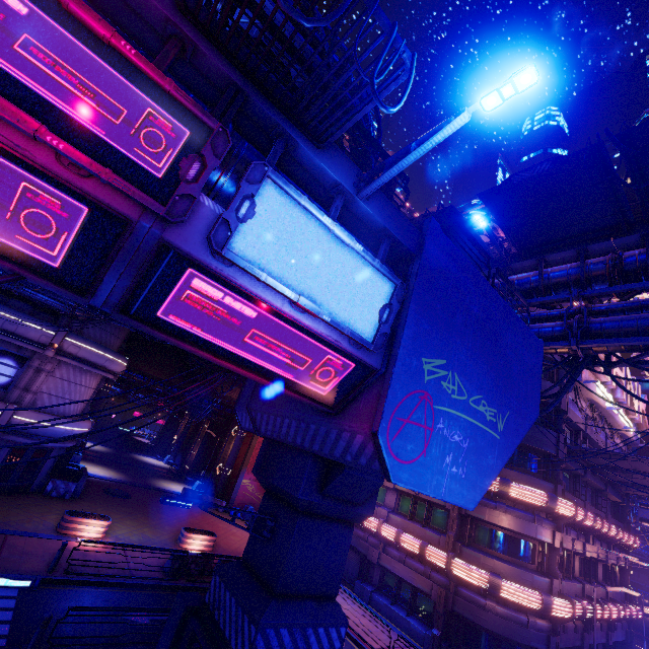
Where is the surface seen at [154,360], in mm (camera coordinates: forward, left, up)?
(29812, 15605, -3307)

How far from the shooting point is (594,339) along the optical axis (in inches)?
479

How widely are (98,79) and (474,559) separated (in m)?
23.6

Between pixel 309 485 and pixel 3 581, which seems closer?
pixel 309 485

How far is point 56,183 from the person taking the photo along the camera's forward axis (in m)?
3.93

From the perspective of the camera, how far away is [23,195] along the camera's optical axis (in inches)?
155

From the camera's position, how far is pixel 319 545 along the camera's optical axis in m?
8.81

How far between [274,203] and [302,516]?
25.6 ft

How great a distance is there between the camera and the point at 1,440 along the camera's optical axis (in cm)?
1761

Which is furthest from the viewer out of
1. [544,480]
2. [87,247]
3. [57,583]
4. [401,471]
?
[544,480]

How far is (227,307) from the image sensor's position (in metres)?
5.34

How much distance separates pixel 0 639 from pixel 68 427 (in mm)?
12180

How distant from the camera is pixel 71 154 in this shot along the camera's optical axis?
3.66m

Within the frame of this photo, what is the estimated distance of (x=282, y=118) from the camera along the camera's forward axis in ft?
18.7

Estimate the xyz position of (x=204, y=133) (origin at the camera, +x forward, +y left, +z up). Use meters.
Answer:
(4.50, 1.66, 2.65)

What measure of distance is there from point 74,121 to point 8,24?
0.97 m

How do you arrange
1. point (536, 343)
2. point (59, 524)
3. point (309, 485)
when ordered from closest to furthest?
1. point (309, 485)
2. point (536, 343)
3. point (59, 524)

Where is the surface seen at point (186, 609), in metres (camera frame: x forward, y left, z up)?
(8.78, 3.75, -7.72)

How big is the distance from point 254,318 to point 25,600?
47.8 ft

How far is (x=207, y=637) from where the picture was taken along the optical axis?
316 inches

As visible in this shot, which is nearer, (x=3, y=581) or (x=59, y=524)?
(x=3, y=581)

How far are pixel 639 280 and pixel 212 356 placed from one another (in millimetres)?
15375

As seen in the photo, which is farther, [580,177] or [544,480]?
[544,480]
